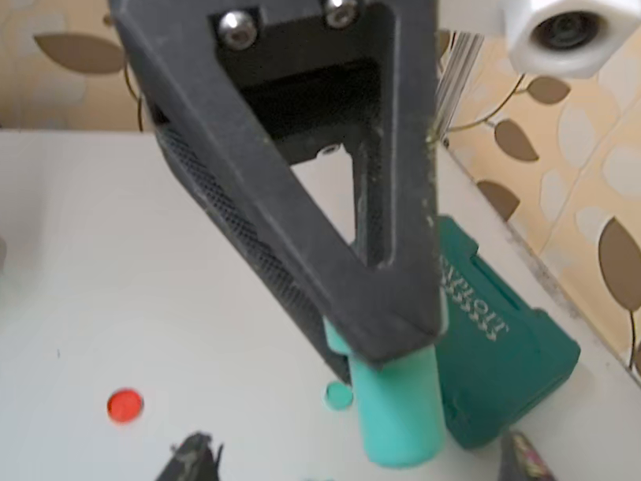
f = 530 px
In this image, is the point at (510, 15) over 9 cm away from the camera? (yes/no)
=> yes
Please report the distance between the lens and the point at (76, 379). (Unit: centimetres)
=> about 48.9 cm
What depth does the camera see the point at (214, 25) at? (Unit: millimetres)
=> about 102 mm
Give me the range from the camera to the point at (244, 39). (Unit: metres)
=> about 0.104 m
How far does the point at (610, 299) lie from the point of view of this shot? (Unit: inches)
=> about 28.0 in
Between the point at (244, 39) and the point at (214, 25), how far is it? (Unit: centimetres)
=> about 0.6 cm
